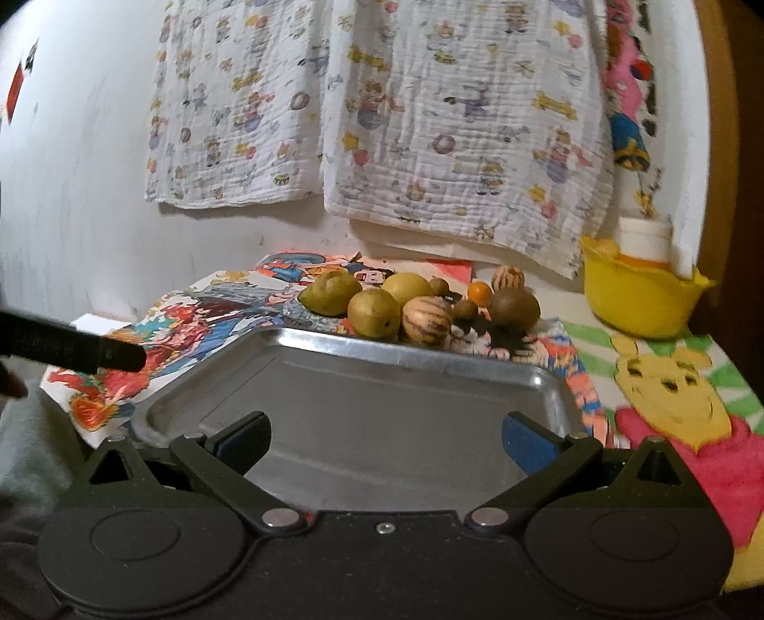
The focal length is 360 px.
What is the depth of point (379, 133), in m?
0.504
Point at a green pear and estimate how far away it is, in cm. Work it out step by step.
Pixel: (331, 294)
Opposite edges: (315, 313), (349, 273)
Apparent span = √((349 - 315)² + (313 - 273)²) = 52 px
Actual span ≈ 6.1 cm
Distance from the camera = focal length × actual span / apparent span = 360 × 6.1 / 52 = 42.2 cm
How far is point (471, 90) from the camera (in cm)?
45.3
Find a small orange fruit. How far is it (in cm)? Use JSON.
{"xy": [478, 292], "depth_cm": 46.8}
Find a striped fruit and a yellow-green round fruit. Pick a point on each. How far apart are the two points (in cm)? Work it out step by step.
Striped fruit: at (427, 319), depth ≈ 33.6 cm
Yellow-green round fruit: at (374, 312), depth ≈ 33.8 cm
Difference across the image ≈ 5.0 cm
Depth difference = 33.8 - 33.6 = 0.2 cm
Straight-line distance = √(difference across the image² + depth difference²) = √(5.0² + 0.2²) = 5.0 cm
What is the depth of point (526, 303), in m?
0.385
